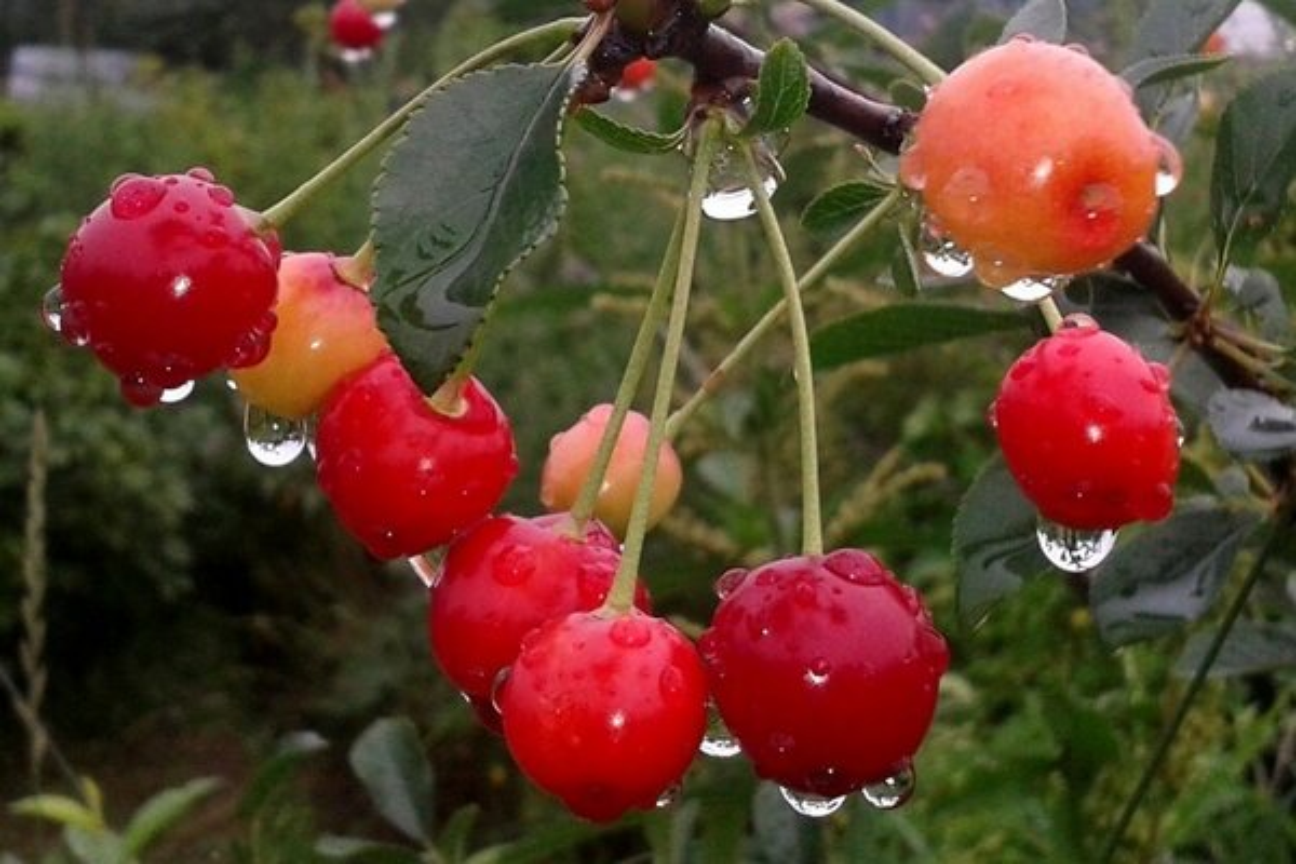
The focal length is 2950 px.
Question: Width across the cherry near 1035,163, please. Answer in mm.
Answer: 20

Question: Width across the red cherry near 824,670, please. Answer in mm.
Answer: 20

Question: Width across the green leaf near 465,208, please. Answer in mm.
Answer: 14

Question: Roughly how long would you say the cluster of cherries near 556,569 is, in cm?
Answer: 9.3

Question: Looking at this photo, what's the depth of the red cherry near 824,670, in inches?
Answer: 9.4

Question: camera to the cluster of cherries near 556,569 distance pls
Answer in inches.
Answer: 9.9

